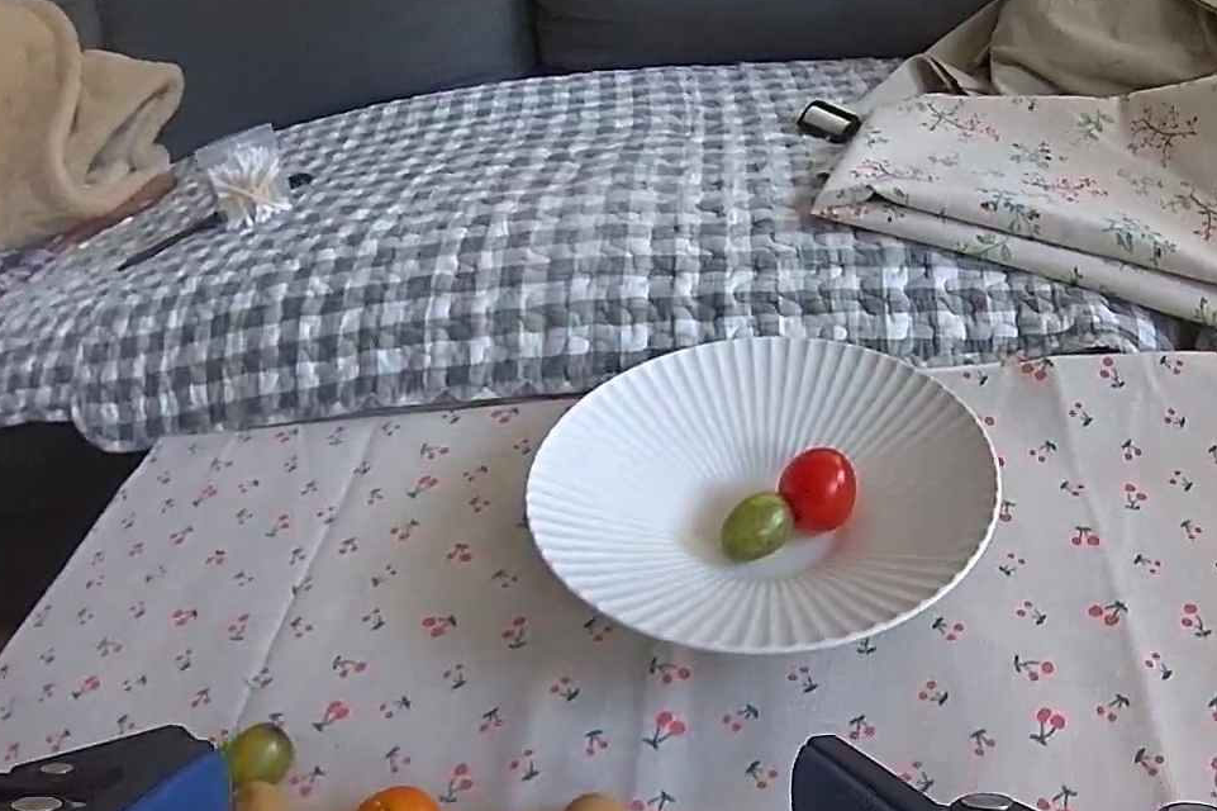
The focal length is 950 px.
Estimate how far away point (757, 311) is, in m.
0.52
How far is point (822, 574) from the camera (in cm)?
39.7
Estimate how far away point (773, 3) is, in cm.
80.8
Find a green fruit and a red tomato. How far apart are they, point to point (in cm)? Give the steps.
Green fruit: pixel (761, 523), depth ~ 41.0 cm
Red tomato: pixel (817, 484), depth ~ 40.9 cm
Offset in the image plane ~ 3.2 cm
Depth offset = 41.0 - 40.9 = 0.1 cm
Total distance = sqrt(offset in the image plane**2 + depth offset**2) = sqrt(3.2**2 + 0.1**2) = 3.2 cm
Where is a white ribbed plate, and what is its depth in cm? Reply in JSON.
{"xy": [635, 484], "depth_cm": 45.8}
